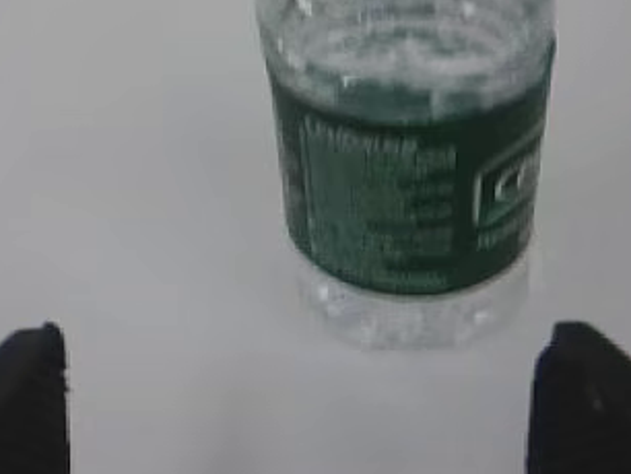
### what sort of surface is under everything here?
it's a plain, smooth, light grey or whitish surface.

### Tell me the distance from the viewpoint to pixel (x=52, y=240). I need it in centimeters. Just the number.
29.8

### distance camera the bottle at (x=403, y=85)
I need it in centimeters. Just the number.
19.8

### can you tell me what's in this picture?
a clear plastic bottle with a dark green label stands on a pale surface, with two black gripper fingers poking in at the bottom corners.

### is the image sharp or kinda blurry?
it's pretty blurry, and most of the printed text is hard to read.

